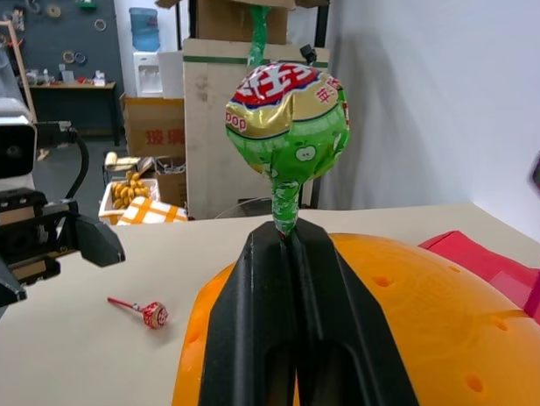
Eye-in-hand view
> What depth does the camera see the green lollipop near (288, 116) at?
~8.2 cm
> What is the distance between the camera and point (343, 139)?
~8.7 cm
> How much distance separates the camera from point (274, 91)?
~8.5 cm
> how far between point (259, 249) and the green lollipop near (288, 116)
~3.2 cm
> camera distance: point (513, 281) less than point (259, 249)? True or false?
false
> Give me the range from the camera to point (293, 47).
~90.4 cm
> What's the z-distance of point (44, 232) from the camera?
~21.6 cm
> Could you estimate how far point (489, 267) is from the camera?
~44.2 cm
